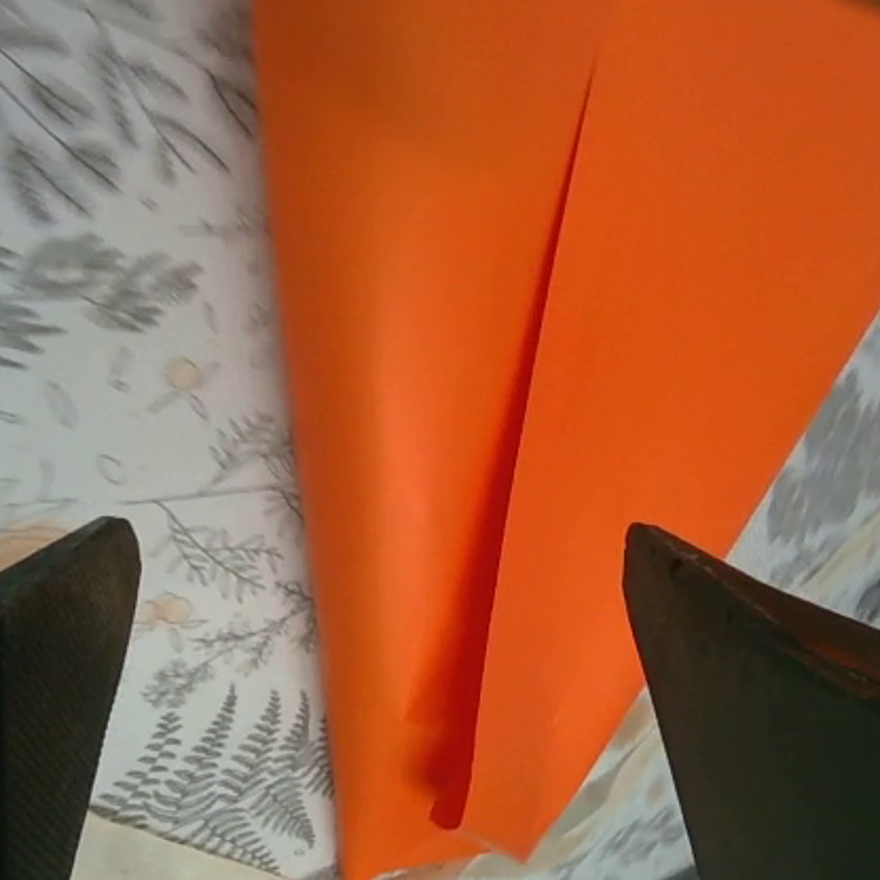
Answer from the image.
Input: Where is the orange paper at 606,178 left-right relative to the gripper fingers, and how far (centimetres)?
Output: 6.5 cm right.
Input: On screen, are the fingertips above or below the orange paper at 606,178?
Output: Below.
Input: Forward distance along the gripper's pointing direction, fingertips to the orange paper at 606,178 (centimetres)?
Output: About 12.8 cm.
